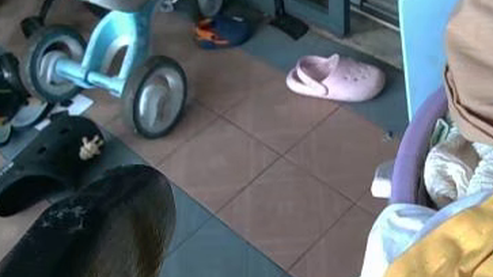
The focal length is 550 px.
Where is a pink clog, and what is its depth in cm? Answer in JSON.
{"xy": [337, 76], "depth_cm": 115.1}
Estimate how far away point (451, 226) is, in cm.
27.4
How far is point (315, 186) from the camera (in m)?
1.052
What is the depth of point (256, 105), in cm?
118.5
